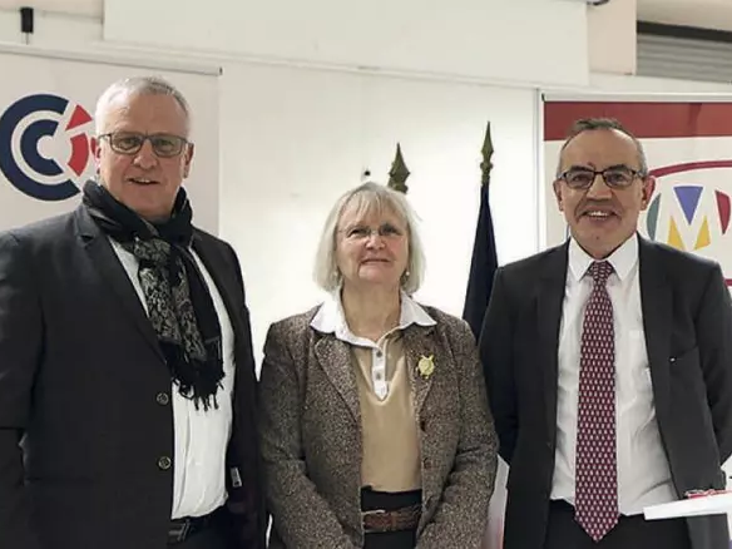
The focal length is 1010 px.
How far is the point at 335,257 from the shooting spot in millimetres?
2395

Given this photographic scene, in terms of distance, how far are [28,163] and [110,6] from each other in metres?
1.51

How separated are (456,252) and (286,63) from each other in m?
1.15

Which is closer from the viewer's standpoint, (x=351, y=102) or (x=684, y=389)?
(x=684, y=389)

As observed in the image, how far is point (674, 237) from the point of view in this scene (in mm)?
3235

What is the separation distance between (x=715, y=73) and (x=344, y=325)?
4.10m

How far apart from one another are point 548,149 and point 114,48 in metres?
1.77

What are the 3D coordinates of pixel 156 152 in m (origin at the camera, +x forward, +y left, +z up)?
(2.00, 0.42, 0.24)

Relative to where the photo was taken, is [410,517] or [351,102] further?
[351,102]

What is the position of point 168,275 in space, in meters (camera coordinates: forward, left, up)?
(2.01, 0.39, 0.00)

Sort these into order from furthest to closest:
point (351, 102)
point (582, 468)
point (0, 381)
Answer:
point (351, 102), point (582, 468), point (0, 381)

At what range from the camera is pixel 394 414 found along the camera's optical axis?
223 cm

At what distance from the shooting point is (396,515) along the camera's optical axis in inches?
86.6

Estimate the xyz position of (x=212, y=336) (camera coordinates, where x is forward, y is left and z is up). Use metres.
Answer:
(2.05, 0.31, -0.13)

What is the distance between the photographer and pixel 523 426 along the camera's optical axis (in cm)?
234

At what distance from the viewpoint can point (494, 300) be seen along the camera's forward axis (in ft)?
8.12

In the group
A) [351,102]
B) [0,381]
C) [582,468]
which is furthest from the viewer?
[351,102]

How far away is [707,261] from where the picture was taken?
7.77 feet

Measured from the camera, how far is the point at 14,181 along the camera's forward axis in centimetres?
256

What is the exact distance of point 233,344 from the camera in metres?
2.14

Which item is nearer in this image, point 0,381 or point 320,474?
point 0,381

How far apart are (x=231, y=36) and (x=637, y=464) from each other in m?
2.56

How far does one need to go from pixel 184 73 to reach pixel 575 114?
1.25 metres
